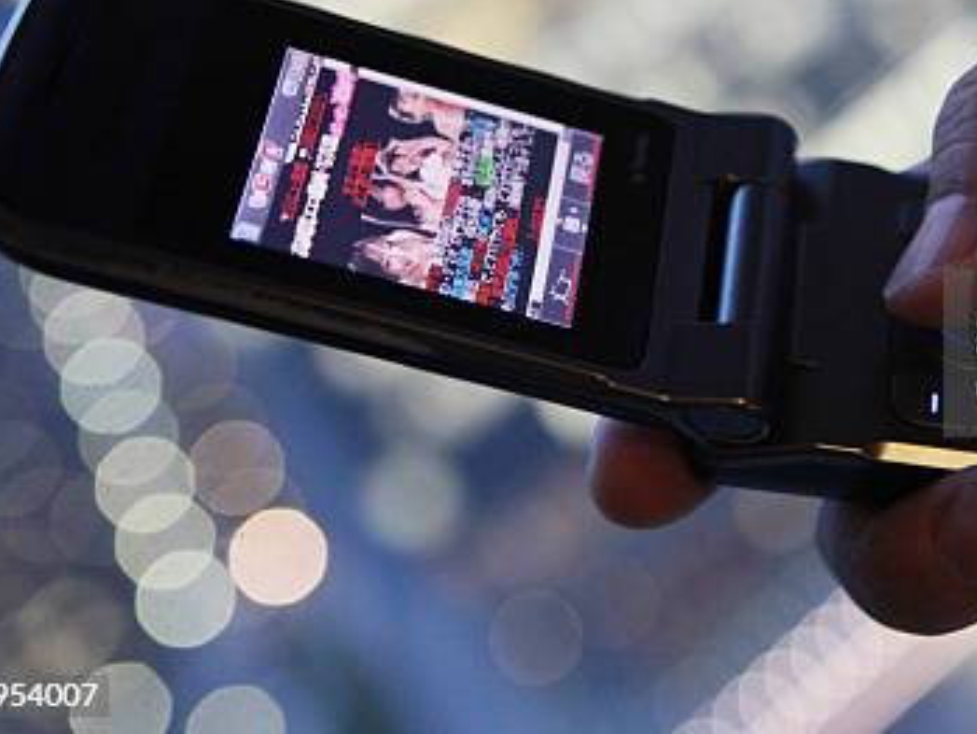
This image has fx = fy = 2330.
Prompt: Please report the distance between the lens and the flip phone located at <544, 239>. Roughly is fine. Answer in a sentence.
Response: The camera is 29 cm from the flip phone located at <544, 239>.

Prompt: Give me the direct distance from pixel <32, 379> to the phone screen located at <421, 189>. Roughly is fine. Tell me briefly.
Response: Just about 9 cm.

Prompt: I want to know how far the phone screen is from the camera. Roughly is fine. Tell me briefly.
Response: Somewhere near 28 cm.

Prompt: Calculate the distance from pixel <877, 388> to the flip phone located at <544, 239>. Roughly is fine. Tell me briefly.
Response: Around 4 cm, point to point.

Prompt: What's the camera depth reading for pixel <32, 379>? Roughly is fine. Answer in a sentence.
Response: It's about 33 cm away.

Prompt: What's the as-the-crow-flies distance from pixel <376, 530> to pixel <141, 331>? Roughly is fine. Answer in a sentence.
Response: My estimate is 5 cm.

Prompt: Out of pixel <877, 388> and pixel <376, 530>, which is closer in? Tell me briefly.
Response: Closer: pixel <877, 388>

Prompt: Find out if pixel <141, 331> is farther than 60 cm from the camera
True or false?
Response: False.

